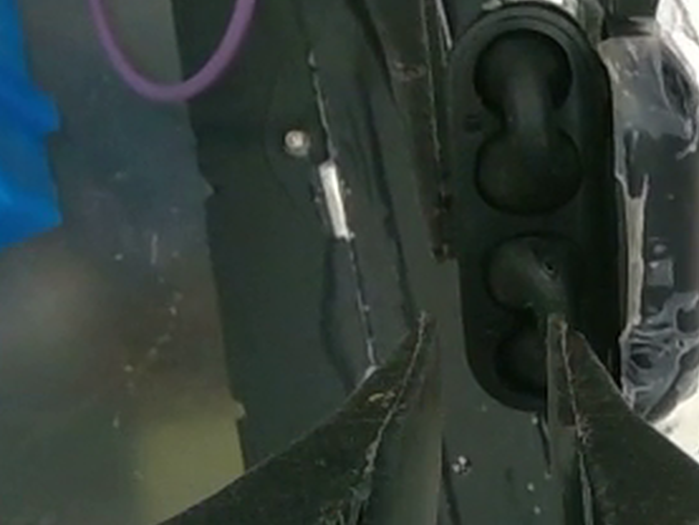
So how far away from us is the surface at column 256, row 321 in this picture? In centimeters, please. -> About 43.8 cm from the camera.
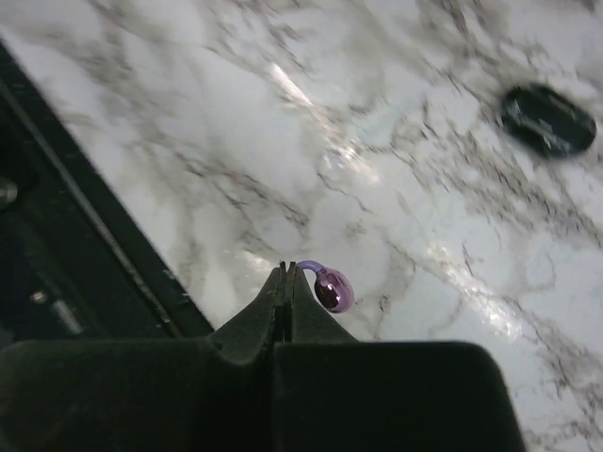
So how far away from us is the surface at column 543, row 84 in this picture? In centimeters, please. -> About 26.9 cm from the camera.
